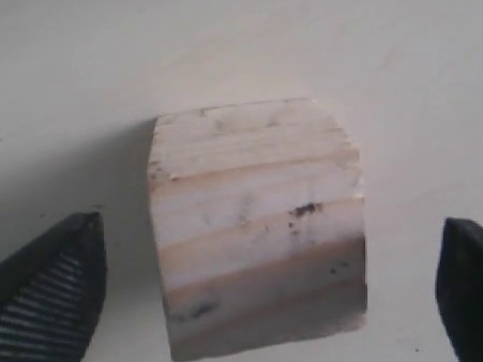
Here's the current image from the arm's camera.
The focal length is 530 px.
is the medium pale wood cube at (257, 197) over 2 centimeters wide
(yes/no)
Yes

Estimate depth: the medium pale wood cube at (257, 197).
About 11.8 centimeters

